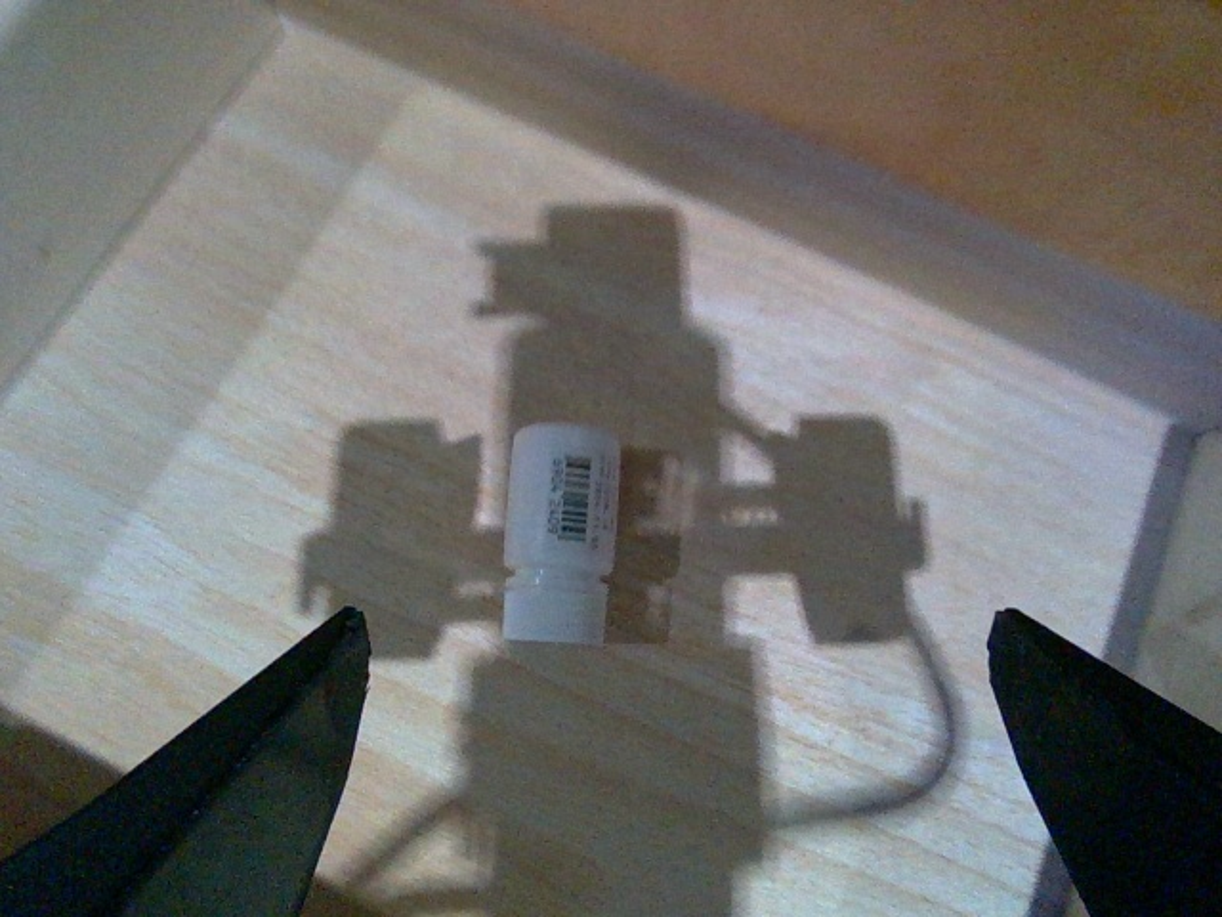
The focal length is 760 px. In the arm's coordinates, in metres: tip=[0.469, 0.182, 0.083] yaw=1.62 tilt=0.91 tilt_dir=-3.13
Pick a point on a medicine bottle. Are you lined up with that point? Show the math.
Medicine bottle: at (558, 533)
Spot straight below the gripper: (612, 707)
Error right in the picture ≈ -0.017 m
Error up in the picture ≈ 0.040 m
Picture right, in the arm's axes = (cos(yaw), sin(yaw)) = (cos(1.62), sin(1.62)) = (-0.049, 0.999)
Picture up, in the arm's axes = (-sin(yaw), cos(yaw)) = (-0.999, -0.049)
Move = error right × picture right + error up × picture up = -0.017 × (-0.049, 0.999) + 0.040 × (-0.999, -0.049) = (-0.039, -0.019) m
Goal = tip + move = (0.469, 0.182) + (-0.039, -0.019) = (0.430, 0.163) m
Distance to move = √((-0.039)² + (-0.019)²) = 0.043 m
Lined up (within 0.02 m)? 0.043 ≥ 0.02, so no
